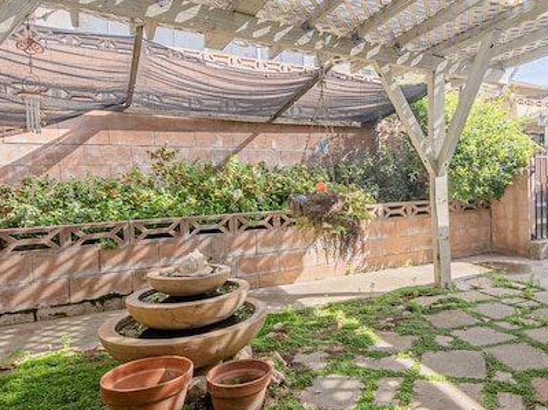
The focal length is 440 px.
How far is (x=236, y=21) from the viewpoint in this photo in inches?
143

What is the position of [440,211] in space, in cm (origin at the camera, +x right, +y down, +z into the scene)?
(186, 8, 469)

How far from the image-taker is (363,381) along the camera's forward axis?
267cm

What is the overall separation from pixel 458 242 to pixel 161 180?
175 inches

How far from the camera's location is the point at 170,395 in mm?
2164

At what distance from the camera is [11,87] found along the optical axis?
206 inches

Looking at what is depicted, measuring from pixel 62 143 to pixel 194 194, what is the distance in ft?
6.07

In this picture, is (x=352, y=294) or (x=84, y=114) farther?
(x=84, y=114)

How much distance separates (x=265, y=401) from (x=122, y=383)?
0.78 metres

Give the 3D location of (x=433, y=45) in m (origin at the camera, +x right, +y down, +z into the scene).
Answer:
(1.74, -1.73, 4.64)

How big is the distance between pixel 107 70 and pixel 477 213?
5.57 metres

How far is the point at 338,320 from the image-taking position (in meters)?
3.96

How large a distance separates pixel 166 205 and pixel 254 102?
199 centimetres

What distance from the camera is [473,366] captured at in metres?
2.75

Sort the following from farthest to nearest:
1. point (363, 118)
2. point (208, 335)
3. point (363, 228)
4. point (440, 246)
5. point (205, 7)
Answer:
point (363, 118) > point (363, 228) > point (440, 246) > point (205, 7) > point (208, 335)

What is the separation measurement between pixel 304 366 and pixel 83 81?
422cm

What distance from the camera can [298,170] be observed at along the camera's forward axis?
21.6 ft

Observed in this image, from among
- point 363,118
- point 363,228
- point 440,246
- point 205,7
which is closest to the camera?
point 205,7

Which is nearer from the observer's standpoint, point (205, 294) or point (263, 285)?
point (205, 294)

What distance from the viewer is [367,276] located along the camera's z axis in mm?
5780

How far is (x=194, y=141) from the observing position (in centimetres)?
666

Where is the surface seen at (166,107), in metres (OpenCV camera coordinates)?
(-1.36, -1.26, 6.04)
